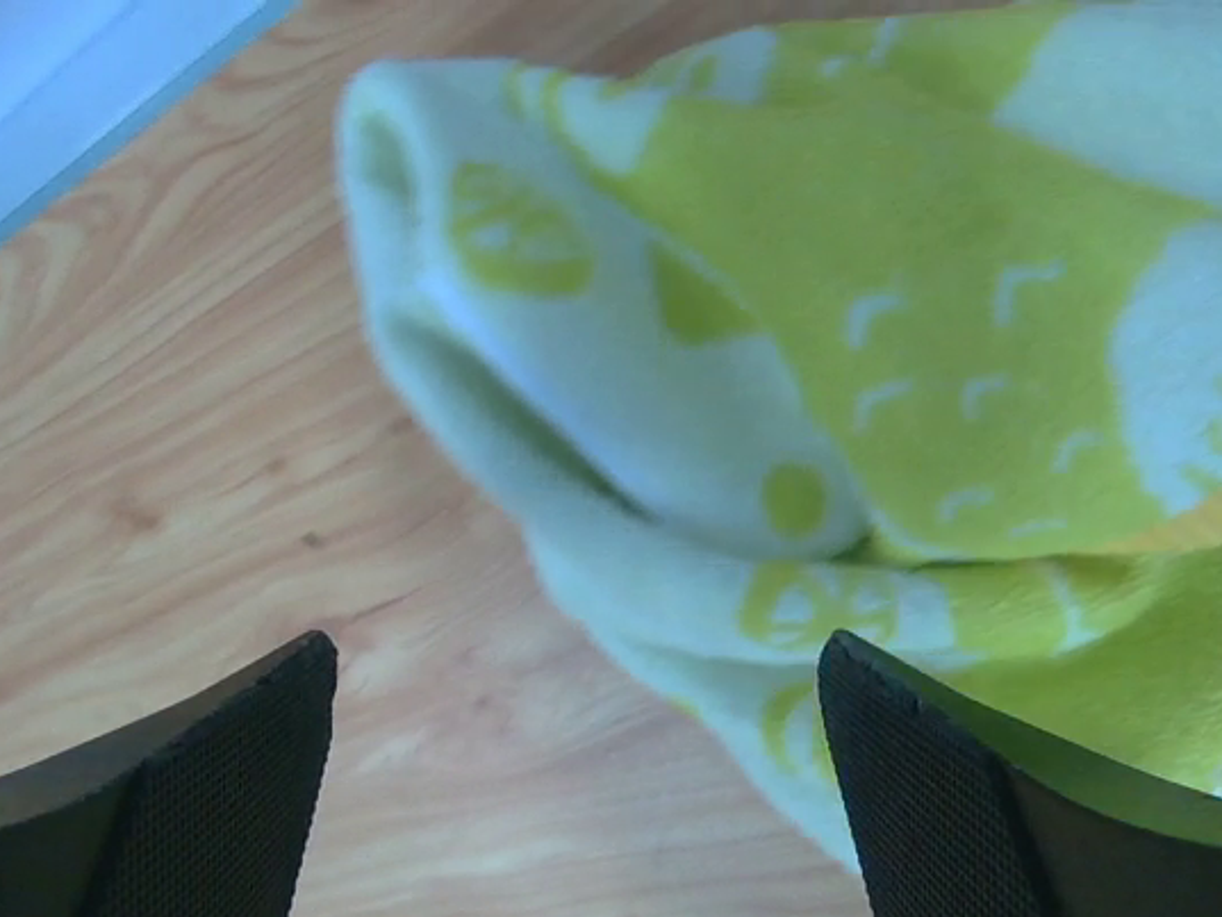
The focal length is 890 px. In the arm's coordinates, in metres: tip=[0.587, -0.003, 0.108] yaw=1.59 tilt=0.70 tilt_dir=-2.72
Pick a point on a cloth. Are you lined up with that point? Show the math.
Cloth: at (904, 331)
Spot straight below the gripper: (625, 613)
Gap right in the image: about 0.049 m
Gap up in the image: about 0.055 m
Image right, in the arm's axes = (cos(yaw), sin(yaw)) = (cos(1.59), sin(1.59)) = (-0.019, 1.000)
Image up, in the arm's axes = (-sin(yaw), cos(yaw)) = (-1.000, -0.019)
Move = gap right * image right + gap up * image up = 0.049 * (-0.019, 1.000) + 0.055 * (-1.000, -0.019) = (-0.056, 0.048) m
New position = tip + move = (0.587, -0.003) + (-0.056, 0.048) = (0.531, 0.045) m
Distance to move = sqrt((-0.056)^2 + 0.048^2) = 0.074 m
Lined up (within 0.02 m)? 0.074 >= 0.02, so no
